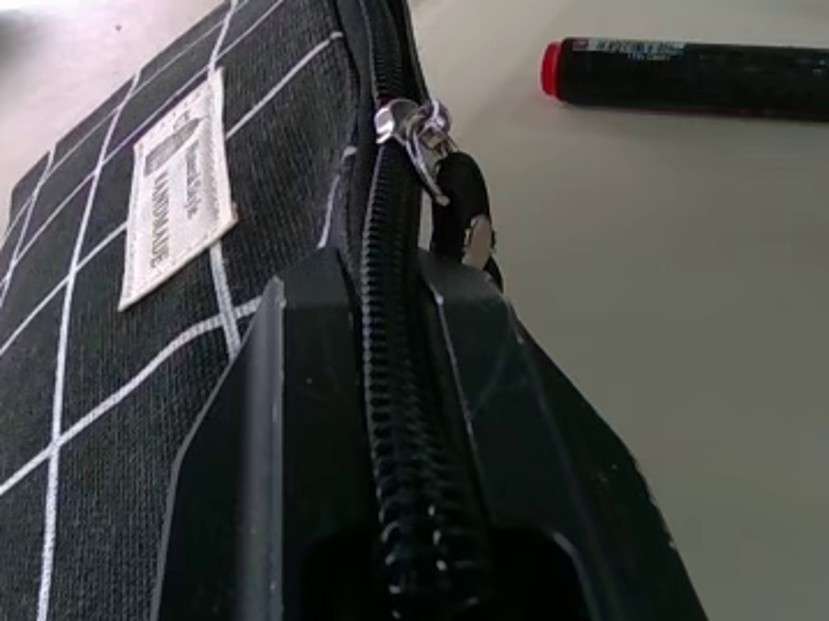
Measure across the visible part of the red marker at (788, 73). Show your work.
Physical size ≈ 1.8 cm
Opposite edges: (786, 116), (790, 47)
Size in the image = √((790 - 786)² + (116 - 47)²) = 69 px
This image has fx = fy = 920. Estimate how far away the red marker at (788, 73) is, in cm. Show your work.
Distance = focal length · physical size / size in the image = 920 · 1.8 / 69 = 24.0 cm
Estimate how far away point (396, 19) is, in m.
0.149
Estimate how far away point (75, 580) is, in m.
0.121
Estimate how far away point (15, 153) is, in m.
0.332
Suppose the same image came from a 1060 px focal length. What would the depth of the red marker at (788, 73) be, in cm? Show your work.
Distance = focal length · physical size / size in the image = 1060 · 1.8 / 69 = 27.7 cm
